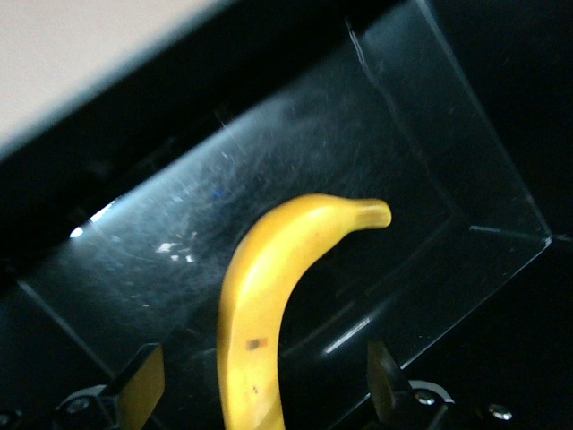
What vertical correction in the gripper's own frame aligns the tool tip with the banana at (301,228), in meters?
Shift 0.054 meters up.
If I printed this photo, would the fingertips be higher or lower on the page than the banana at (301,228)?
In the photo, the fingertips appear lower than the banana at (301,228).
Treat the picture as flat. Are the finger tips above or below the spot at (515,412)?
In the picture, the finger tips are above the spot at (515,412).
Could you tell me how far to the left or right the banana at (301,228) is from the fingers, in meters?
It's 0.017 meters right.
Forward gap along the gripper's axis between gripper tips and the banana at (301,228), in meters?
Approx. 0.031 meters.
